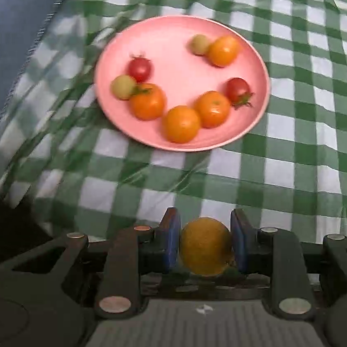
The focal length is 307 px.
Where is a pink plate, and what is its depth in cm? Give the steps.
Location: (174, 69)
Edges: (97, 61), (266, 105)
Apparent size = √((266 - 97)² + (105 - 61)²) = 175 px
Real size ≈ 19.7 cm
Distance from the camera = focal length × real size / apparent size = 307 × 19.7 / 175 = 34.6 cm
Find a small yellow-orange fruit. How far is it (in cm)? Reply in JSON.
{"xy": [206, 252], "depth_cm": 12.5}
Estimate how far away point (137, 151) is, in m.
0.311
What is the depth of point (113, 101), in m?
0.320
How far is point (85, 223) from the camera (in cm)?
27.4
